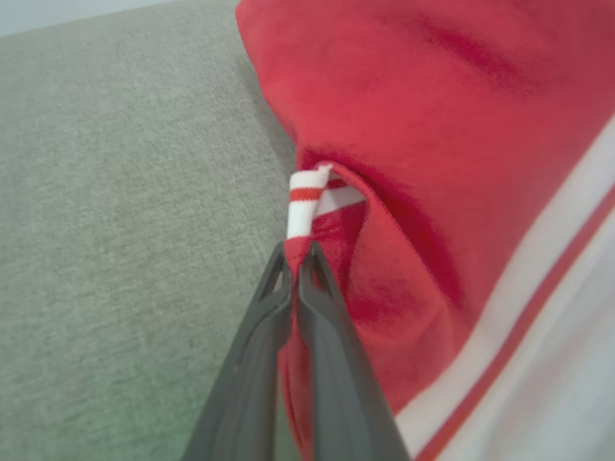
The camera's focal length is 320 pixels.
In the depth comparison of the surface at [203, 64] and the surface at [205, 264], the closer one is the surface at [205, 264].
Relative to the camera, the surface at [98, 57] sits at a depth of 7.5 inches.
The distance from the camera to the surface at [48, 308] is 3.9 inches.
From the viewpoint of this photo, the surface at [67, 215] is 4.6 inches away.
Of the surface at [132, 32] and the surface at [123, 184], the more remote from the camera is the surface at [132, 32].
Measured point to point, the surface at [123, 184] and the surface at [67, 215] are 0.9 inches apart.
